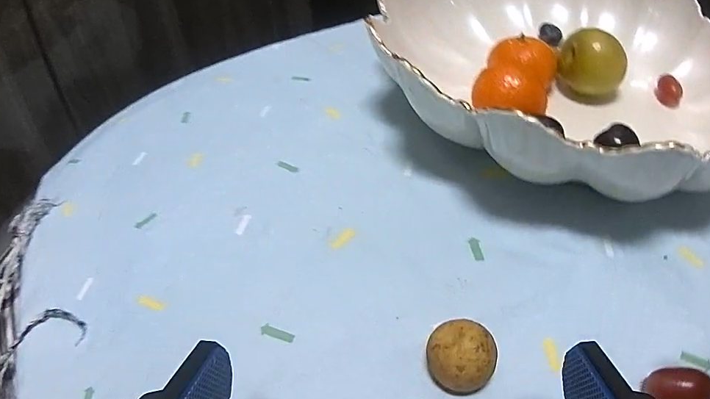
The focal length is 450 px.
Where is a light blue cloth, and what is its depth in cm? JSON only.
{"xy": [277, 191], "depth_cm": 24.4}
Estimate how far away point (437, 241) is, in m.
0.212
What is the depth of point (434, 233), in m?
0.216
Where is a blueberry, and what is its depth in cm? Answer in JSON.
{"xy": [616, 134], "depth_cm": 21.7}
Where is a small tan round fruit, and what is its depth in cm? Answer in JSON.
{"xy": [461, 350], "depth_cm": 15.1}
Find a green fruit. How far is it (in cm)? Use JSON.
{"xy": [592, 59], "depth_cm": 25.4}
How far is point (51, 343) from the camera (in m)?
0.171
